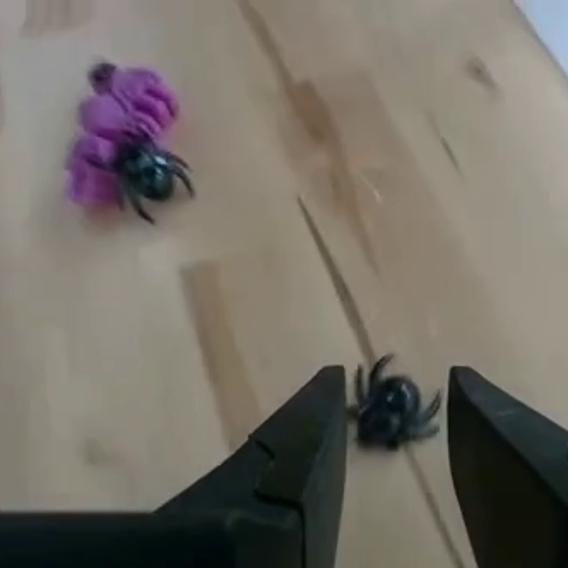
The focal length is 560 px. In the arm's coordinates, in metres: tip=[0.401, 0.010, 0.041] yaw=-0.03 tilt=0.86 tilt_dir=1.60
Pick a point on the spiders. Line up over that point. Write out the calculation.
Spiders: pixel (394, 408)
Where the gripper would land: (401, 457)
Offset right in the image ≈ -0.001 m
Offset up in the image ≈ 0.013 m
Image right, in the arm's axes = (cos(yaw), sin(yaw)) = (cos(-0.03), sin(-0.03)) = (1.000, -0.030)
Image up, in the arm's axes = (-sin(yaw), cos(yaw)) = (0.030, 1.000)
Move = offset right × image right + offset up × image up = -0.001 × (1.000, -0.030) + 0.013 × (0.030, 1.000) = (-0.001, 0.013) m
Target = tip + move = (0.401, 0.010) + (-0.001, 0.013) = (0.400, 0.023) m
Length of the move = √((-0.001)² + 0.013²) = 0.013 m
Lined up to begin with (within 0.02 m)? 0.013 < 0.02, so yes
